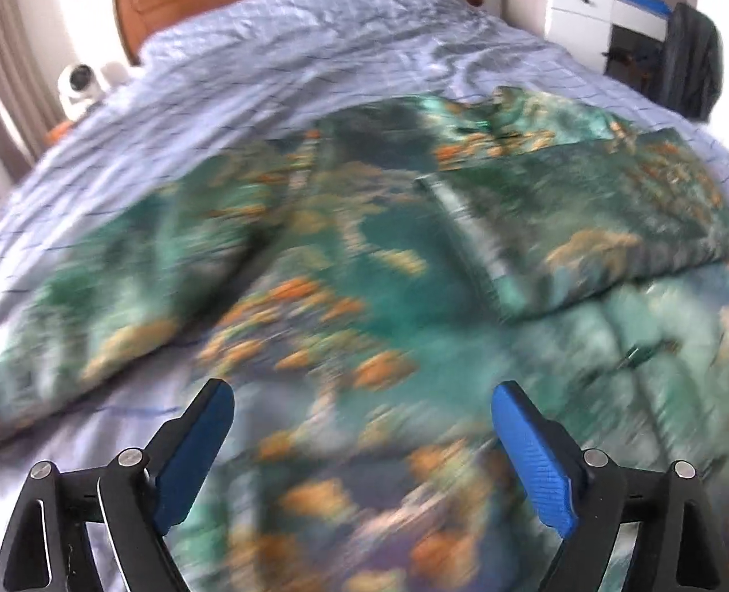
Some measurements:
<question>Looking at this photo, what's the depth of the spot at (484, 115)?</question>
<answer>15 inches.</answer>
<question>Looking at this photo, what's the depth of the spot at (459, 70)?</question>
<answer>21 inches.</answer>
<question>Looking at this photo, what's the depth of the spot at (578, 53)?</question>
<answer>46 inches.</answer>
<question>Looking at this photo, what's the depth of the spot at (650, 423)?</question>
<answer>6 inches.</answer>
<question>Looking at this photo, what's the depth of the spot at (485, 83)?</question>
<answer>19 inches.</answer>
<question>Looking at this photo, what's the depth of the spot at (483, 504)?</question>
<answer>5 inches.</answer>
